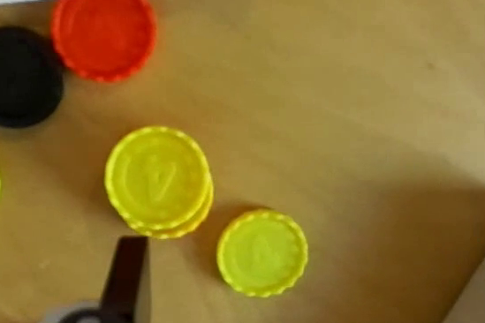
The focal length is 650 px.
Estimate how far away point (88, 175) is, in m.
0.216
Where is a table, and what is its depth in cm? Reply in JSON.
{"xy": [476, 32], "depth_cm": 21.1}
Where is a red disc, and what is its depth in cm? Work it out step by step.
Position in the image: (104, 34)
Edge pixels: (53, 44), (156, 32)
Size in the image = sqrt((156 - 53)^2 + (44 - 32)^2) = 104 px
Physical size: about 3.1 cm
Depth = focal length * physical size / size in the image = 650 * 3.1 / 104 = 19.4 cm
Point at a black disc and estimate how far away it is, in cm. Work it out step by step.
Position in the image: (11, 76)
Edge pixels: (12, 25), (12, 128)
Size in the image = 128 - 25 = 103 px
Physical size: about 3.1 cm
Depth = focal length * physical size / size in the image = 650 * 3.1 / 103 = 19.6 cm
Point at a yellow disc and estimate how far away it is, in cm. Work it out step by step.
Position in the image: (156, 175)
Edge pixels: (108, 198), (209, 168)
Size in the image = sqrt((209 - 108)^2 + (198 - 168)^2) = 105 px
Physical size: about 3.2 cm
Depth = focal length * physical size / size in the image = 650 * 3.2 / 105 = 19.8 cm
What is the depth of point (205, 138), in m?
0.215
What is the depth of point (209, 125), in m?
0.214
